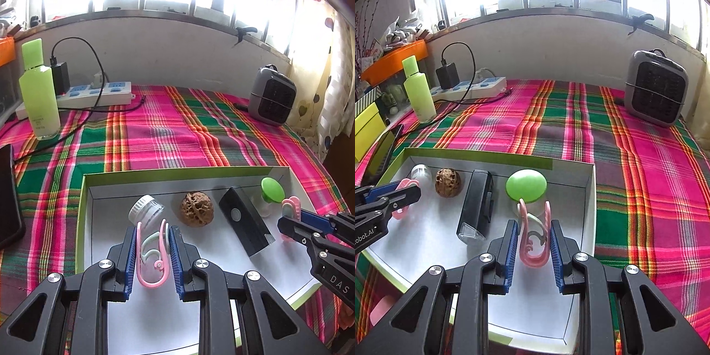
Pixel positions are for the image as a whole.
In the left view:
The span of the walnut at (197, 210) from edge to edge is 29mm.
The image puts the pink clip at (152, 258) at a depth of 107mm.
